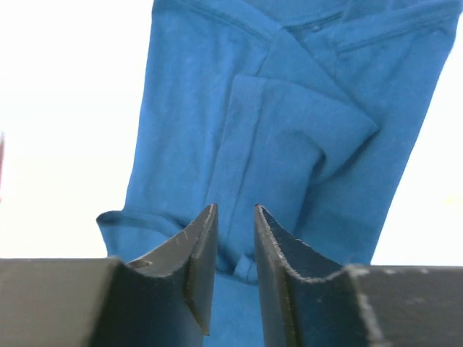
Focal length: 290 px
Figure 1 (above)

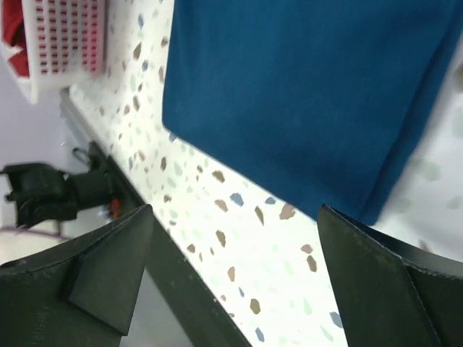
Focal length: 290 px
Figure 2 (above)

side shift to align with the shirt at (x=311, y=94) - 4.9 centimetres to the right
